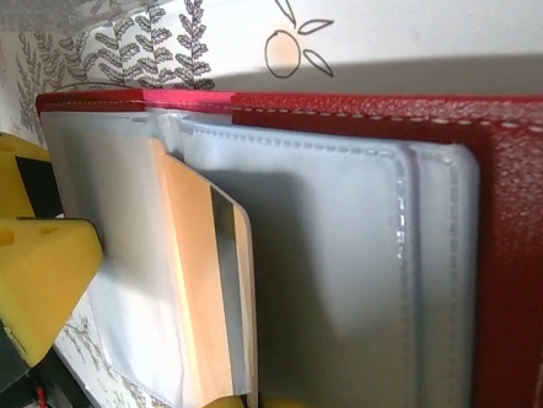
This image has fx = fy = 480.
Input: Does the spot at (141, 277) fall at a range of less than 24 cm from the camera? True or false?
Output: True.
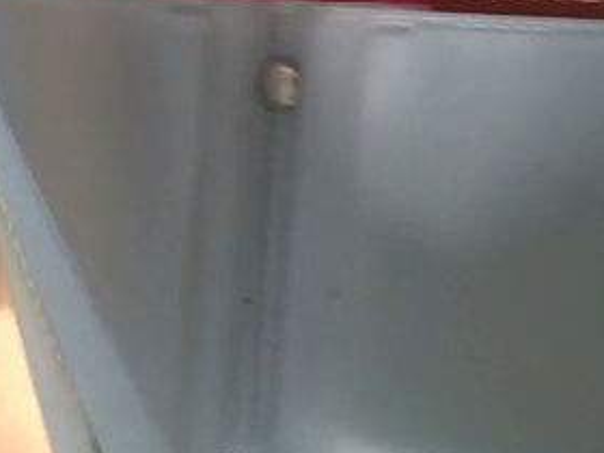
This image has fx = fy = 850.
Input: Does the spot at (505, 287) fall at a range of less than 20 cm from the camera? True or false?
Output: True.
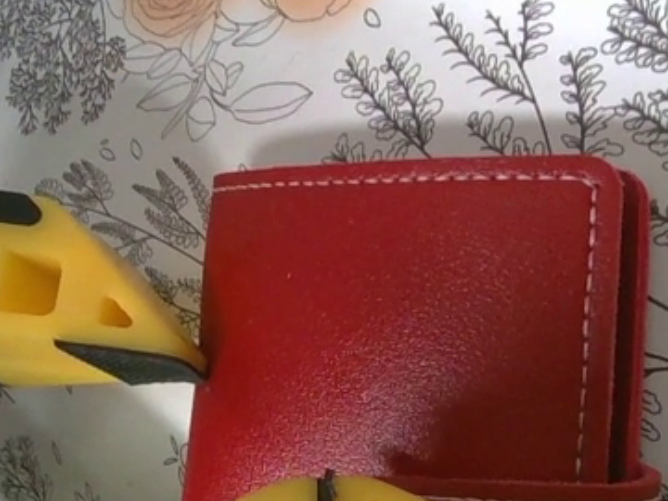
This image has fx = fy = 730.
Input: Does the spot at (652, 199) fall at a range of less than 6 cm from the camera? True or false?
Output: False.
